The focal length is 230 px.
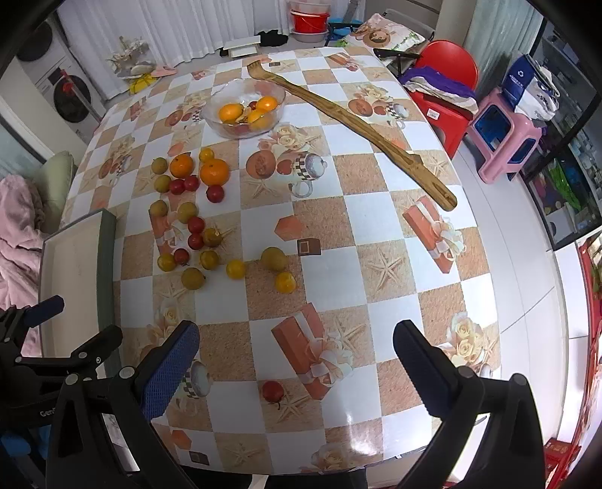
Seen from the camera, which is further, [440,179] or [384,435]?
[440,179]

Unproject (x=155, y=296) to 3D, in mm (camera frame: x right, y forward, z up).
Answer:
(-176, 251, -50)

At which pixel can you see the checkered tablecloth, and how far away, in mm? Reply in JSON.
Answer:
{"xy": [395, 233], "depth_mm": 258}

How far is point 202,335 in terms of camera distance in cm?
23.6

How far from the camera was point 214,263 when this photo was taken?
0.810 ft

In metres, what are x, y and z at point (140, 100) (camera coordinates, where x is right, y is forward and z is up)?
(-0.398, 0.393, 0.404)

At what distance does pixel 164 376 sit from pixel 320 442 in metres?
0.214

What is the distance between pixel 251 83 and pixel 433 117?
33.81 inches

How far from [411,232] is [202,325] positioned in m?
0.269

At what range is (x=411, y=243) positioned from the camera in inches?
9.93

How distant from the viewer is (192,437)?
7.76 inches

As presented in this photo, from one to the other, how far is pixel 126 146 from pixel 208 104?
21.9 cm

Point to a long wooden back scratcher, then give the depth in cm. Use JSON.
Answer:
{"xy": [358, 124], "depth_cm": 29.7}

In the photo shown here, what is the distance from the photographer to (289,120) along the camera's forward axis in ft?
1.054

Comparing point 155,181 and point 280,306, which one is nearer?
point 280,306

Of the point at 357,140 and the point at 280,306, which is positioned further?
the point at 357,140

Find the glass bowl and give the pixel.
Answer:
(245, 109)

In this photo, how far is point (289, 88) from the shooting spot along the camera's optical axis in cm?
34.1

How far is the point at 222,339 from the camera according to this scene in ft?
0.767

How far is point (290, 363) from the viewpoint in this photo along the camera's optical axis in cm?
22.4
